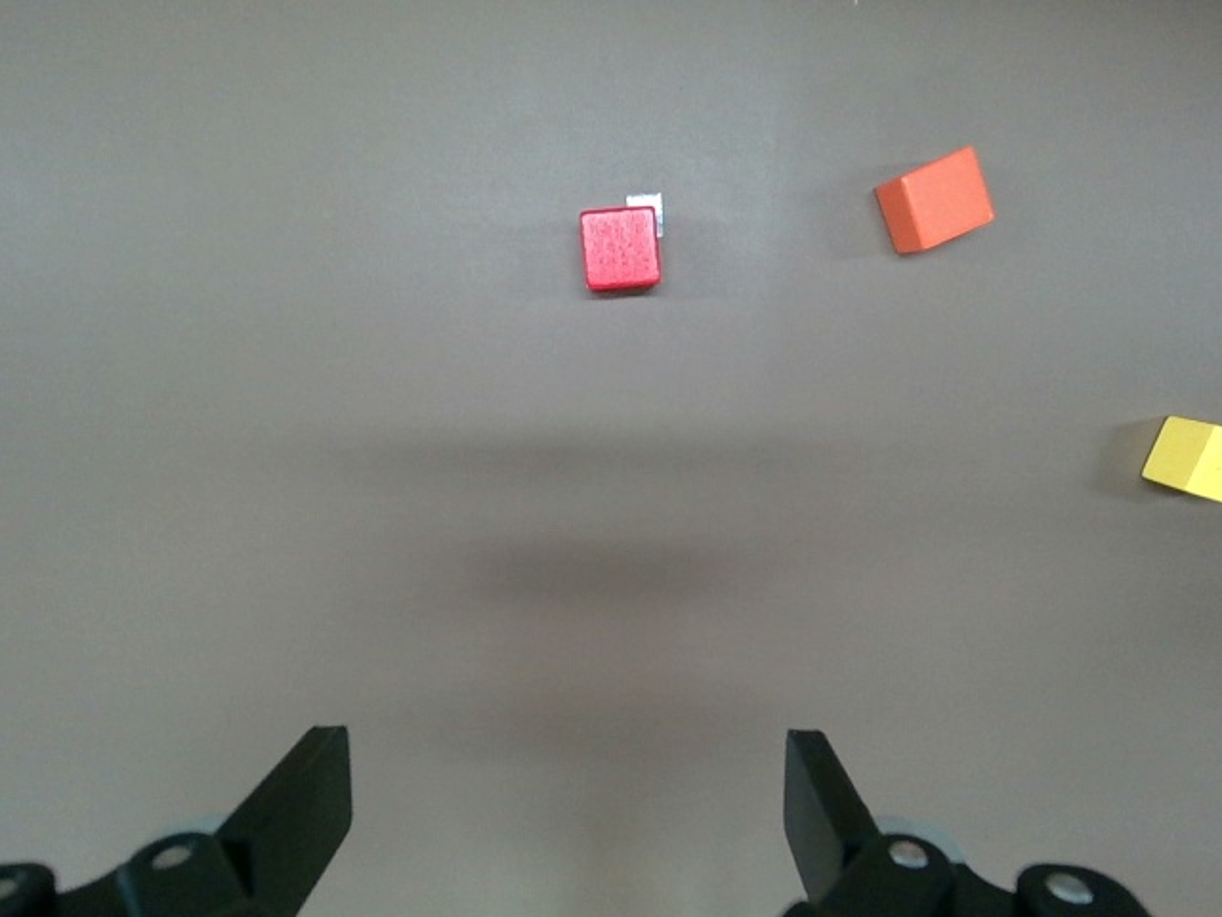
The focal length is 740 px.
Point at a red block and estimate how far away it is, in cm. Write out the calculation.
Location: (621, 256)
Edge pixels: (617, 209), (624, 287)
Size in pixels = √((624 - 617)² + (287 - 209)²) = 78 px
Physical size ≈ 4.9 cm
Distance from the camera = focal length × physical size / size in pixels = 740 × 4.9 / 78 = 46.5 cm
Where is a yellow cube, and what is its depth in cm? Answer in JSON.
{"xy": [1186, 457], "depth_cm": 52.8}
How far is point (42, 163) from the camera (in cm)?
50.8
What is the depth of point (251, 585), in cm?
58.0
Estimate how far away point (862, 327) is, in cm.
53.9
